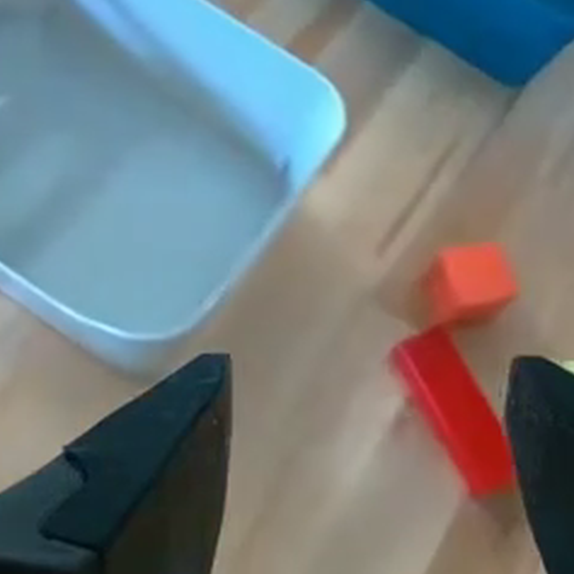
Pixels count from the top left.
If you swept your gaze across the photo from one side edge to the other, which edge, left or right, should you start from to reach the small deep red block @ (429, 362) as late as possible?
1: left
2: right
1

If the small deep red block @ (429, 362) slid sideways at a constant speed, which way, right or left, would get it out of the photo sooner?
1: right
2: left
1

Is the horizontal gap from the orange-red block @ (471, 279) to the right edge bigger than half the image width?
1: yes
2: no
2

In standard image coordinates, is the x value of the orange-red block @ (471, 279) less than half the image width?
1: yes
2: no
2

